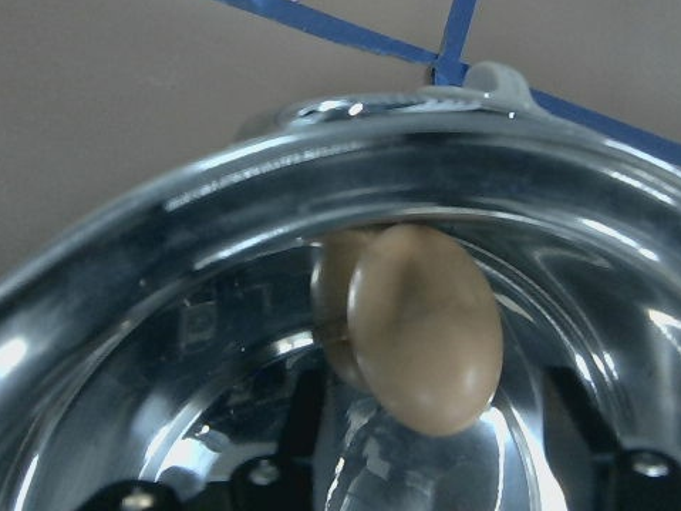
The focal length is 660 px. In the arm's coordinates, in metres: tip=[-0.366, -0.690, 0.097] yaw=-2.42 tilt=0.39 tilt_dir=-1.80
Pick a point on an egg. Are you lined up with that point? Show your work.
Egg: pixel (424, 319)
Where the gripper would land: (425, 402)
Error right in the picture ≈ 0.000 m
Error up in the picture ≈ 0.021 m
Picture right, in the arm's axes = (cos(yaw), sin(yaw)) = (cos(-2.42), sin(-2.42)) = (-0.751, -0.661)
Picture up, in the arm's axes = (-sin(yaw), cos(yaw)) = (0.661, -0.751)
Move = error right * picture right + error up * picture up = 0.000 * (-0.751, -0.661) + 0.021 * (0.661, -0.751) = (0.014, -0.016) m
New position = tip + move = (-0.366, -0.690) + (0.014, -0.016) = (-0.352, -0.706) m
Distance to move = sqrt(0.014^2 + (-0.016)^2) = 0.021 m
Lined up (within 0.02 m)? 0.021 >= 0.02, so no
